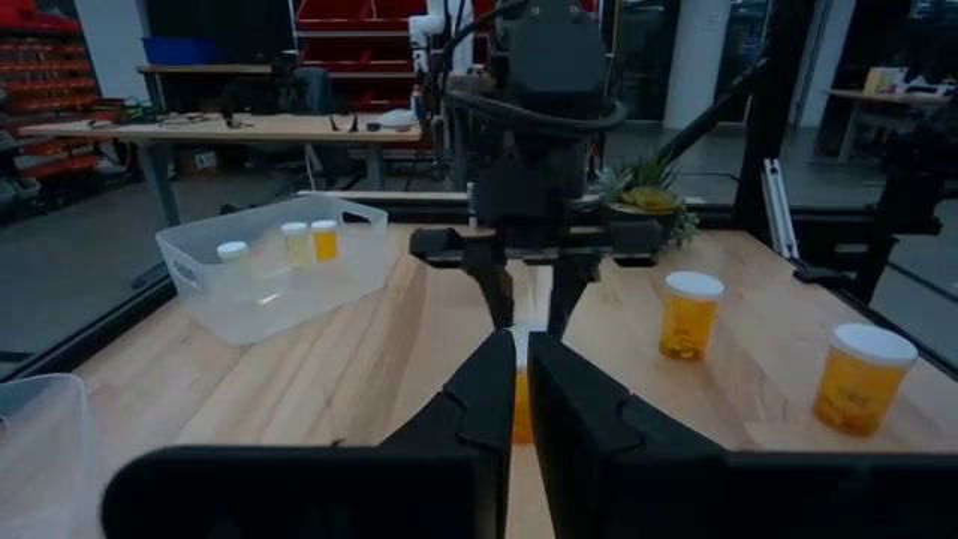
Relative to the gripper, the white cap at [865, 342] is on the right.
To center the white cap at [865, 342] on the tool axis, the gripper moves 24.8 cm right and 9.9 cm down.
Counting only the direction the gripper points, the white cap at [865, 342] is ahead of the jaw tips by 19.3 cm.
